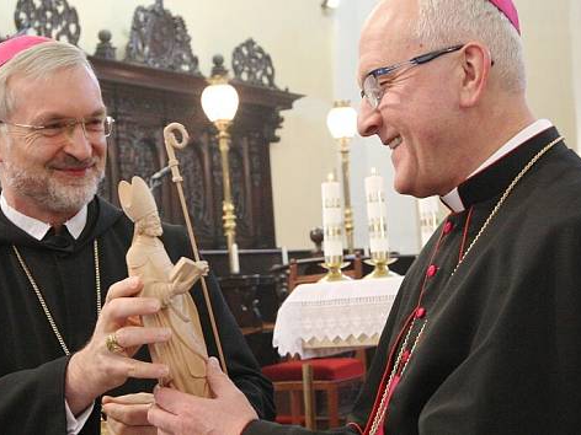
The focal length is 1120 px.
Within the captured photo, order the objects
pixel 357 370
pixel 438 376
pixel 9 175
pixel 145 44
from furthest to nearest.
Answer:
pixel 145 44, pixel 357 370, pixel 9 175, pixel 438 376

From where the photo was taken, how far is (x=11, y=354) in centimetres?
309

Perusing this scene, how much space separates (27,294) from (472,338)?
1425mm

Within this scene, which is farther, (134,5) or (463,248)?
(134,5)

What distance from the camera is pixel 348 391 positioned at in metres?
9.18

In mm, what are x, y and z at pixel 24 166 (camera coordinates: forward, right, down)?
(3102, -744, -143)

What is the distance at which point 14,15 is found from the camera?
9277mm

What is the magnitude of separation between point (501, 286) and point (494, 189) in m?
0.32

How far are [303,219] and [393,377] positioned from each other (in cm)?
1061

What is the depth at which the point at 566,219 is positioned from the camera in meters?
2.25

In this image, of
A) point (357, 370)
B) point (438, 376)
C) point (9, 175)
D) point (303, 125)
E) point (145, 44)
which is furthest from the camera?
point (303, 125)

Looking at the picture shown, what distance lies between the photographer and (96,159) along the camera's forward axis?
125 inches

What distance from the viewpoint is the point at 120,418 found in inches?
107

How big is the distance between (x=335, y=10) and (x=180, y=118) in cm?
401

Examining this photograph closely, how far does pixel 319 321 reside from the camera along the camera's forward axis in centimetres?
647

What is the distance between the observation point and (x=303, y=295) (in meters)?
6.60

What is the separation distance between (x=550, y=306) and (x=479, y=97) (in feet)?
1.67

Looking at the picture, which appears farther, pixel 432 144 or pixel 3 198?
pixel 3 198

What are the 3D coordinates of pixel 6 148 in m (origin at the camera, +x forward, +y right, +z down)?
(3.15, -0.81, -0.20)

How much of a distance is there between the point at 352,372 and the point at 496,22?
5929mm

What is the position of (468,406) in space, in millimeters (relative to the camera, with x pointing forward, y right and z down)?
(2209, 349, 371)

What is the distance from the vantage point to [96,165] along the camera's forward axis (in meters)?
3.16

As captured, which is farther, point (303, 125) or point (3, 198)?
point (303, 125)
